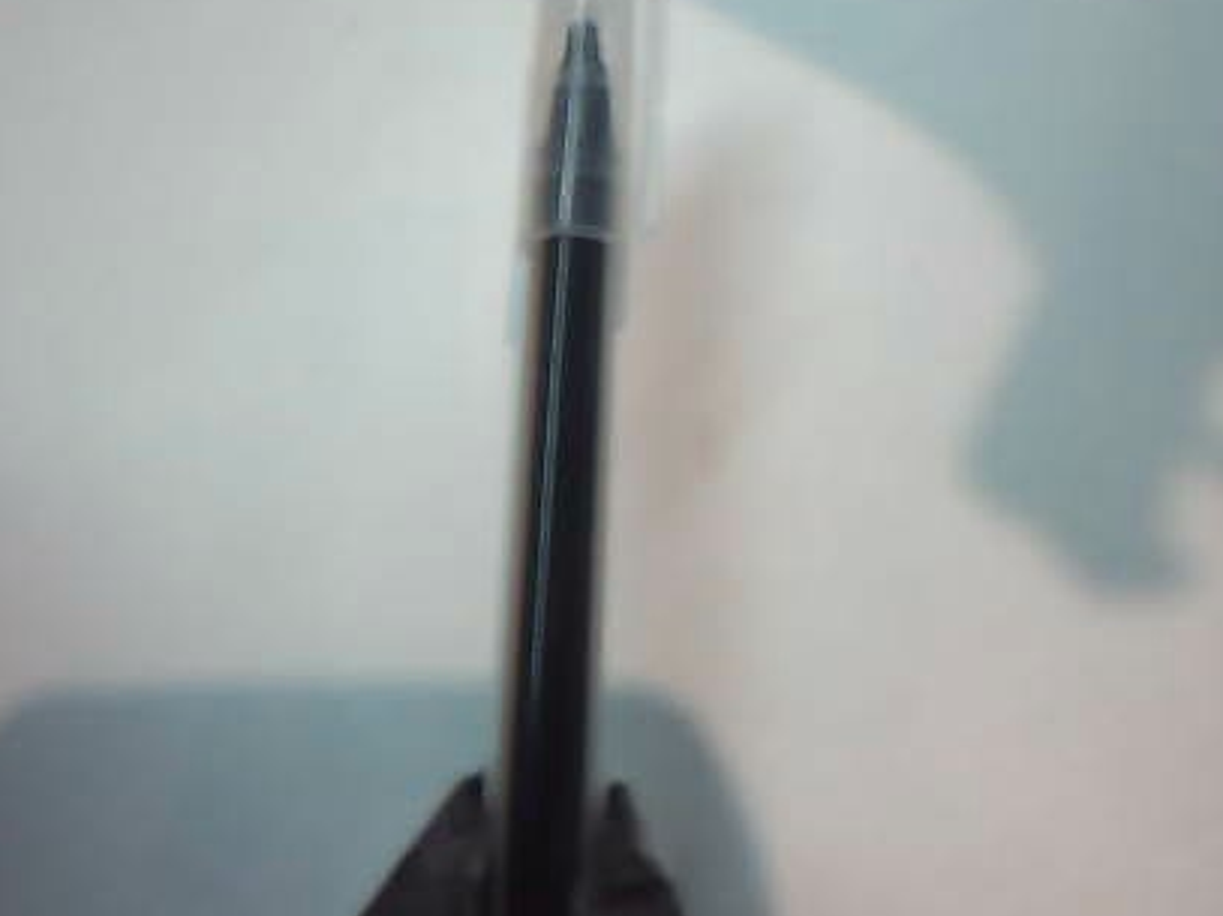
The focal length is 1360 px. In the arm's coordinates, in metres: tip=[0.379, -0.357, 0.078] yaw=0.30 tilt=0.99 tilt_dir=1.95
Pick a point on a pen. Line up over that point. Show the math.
Pen: at (563, 476)
Going straight down, the gripper lands at: (540, 842)
Gap right in the picture ≈ -0.001 m
Gap up in the picture ≈ 0.027 m
Picture right, in the arm's axes = (cos(yaw), sin(yaw)) = (cos(0.30), sin(0.30)) = (0.955, 0.296)
Picture up, in the arm's axes = (-sin(yaw), cos(yaw)) = (-0.296, 0.955)
Move = gap right × picture right + gap up × picture up = -0.001 × (0.955, 0.296) + 0.027 × (-0.296, 0.955) = (-0.009, 0.025) m
New position = tip + move = (0.379, -0.357) + (-0.009, 0.025) = (0.370, -0.332) m
Length of the move = √((-0.009)² + 0.025²) = 0.027 m
Lined up before the move (within 0.02 m)? 0.027 ≥ 0.02, so no
